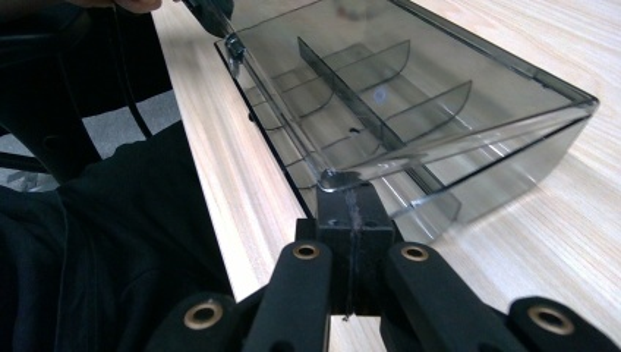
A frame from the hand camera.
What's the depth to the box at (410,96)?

21.7 cm

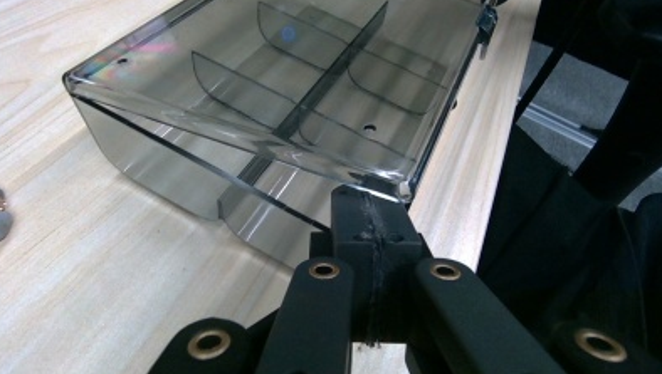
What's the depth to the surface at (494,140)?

22.2 cm

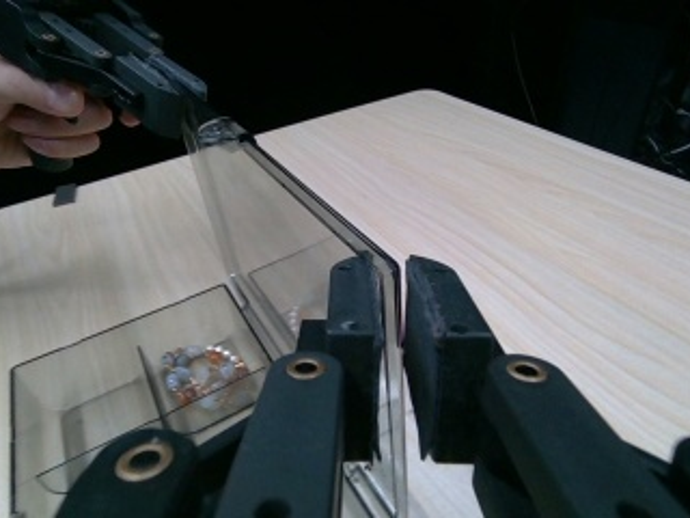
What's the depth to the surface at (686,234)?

37.7 cm

